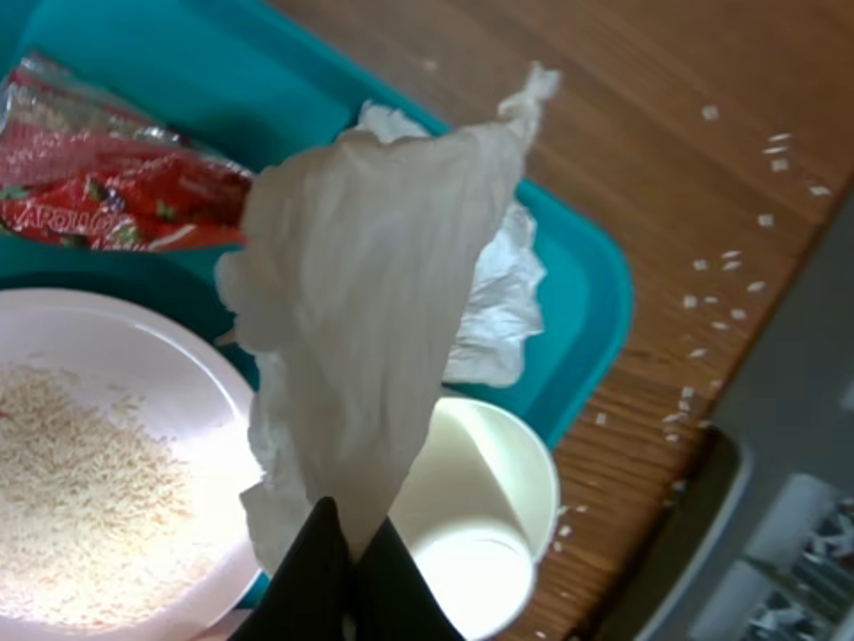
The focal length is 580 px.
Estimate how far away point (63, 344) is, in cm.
23.7
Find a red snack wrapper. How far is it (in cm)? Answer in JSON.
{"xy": [96, 178], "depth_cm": 20.4}
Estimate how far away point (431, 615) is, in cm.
5.9
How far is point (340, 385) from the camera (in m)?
0.092
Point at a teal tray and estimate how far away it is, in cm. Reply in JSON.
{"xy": [209, 61], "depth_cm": 22.5}
